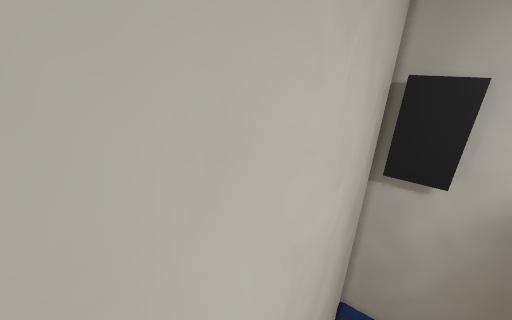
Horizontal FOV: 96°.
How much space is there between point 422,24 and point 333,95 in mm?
924

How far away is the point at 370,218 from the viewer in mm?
1386

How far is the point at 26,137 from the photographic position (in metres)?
0.102

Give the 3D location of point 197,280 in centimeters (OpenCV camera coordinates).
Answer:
(-5.8, 11.9, 22.9)

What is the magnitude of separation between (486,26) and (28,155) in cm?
137.6

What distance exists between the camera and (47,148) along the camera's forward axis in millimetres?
109

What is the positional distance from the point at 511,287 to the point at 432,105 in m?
0.953

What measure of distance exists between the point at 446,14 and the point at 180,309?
1.347 m

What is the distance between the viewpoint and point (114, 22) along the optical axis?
12.0cm

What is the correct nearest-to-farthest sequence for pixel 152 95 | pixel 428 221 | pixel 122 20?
pixel 122 20 → pixel 152 95 → pixel 428 221

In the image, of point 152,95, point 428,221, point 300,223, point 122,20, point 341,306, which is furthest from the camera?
point 341,306

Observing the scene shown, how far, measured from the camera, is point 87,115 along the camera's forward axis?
11.9cm

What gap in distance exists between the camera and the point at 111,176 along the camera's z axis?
0.449ft

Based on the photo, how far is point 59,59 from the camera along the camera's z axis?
10.5 cm

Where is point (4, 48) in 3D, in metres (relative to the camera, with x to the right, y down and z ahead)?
(-0.099, -0.044, 0.091)

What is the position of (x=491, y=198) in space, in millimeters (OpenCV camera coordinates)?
(1059, 173, 1040)

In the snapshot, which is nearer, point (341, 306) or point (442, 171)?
point (442, 171)

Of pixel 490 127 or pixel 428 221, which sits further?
pixel 428 221

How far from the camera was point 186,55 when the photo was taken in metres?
0.159

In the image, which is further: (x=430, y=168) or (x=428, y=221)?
(x=428, y=221)

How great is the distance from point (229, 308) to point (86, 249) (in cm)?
22.6

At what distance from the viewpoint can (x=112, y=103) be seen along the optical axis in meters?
0.128

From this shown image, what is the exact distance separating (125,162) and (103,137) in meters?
0.020
